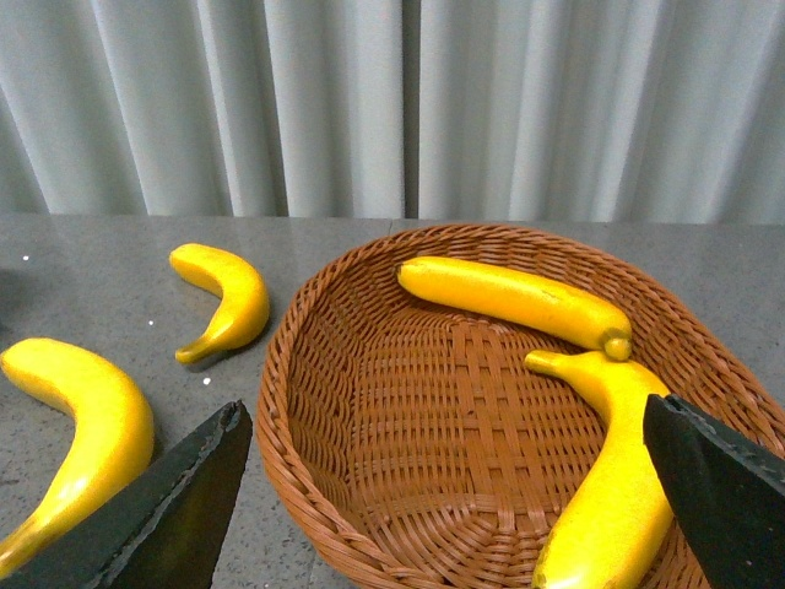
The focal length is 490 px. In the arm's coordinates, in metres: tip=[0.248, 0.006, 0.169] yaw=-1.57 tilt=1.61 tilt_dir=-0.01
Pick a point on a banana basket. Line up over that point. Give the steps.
Banana basket: pixel (426, 460)
Spot straight below the gripper: below the picture
Offset right in the picture ≈ 0.007 m
Offset up in the picture ≈ 0.125 m
Picture right, in the arm's axes = (cos(yaw), sin(yaw)) = (cos(-1.57), sin(-1.57)) = (0.001, -1.000)
Picture up, in the arm's axes = (-sin(yaw), cos(yaw)) = (1.000, 0.001)
Move = offset right × picture right + offset up × picture up = 0.007 × (0.001, -1.000) + 0.125 × (1.000, 0.001) = (0.125, -0.007) m
Goal = tip + move = (0.248, 0.006) + (0.125, -0.007) = (0.373, -0.001) m
Distance to move = √(0.125² + (-0.007)²) = 0.125 m
Lined up to begin with (within 0.02 m)? 0.125 ≥ 0.02, so no
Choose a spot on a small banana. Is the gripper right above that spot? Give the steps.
Small banana: pixel (216, 270)
Spot straight below the gripper: below the picture
Offset right in the picture ≈ -0.168 m
Offset up in the picture ≈ 0.318 m
Picture right, in the arm's axes = (cos(yaw), sin(yaw)) = (cos(-1.57), sin(-1.57)) = (0.001, -1.000)
Picture up, in the arm's axes = (-sin(yaw), cos(yaw)) = (1.000, 0.001)
Move = offset right × picture right + offset up × picture up = -0.168 × (0.001, -1.000) + 0.318 × (1.000, 0.001) = (0.318, 0.168) m
Goal = tip + move = (0.248, 0.006) + (0.318, 0.168) = (0.566, 0.174) m
Distance to move = √(0.318² + 0.168²) = 0.360 m
Lined up (within 0.02 m)? 0.360 ≥ 0.02, so no
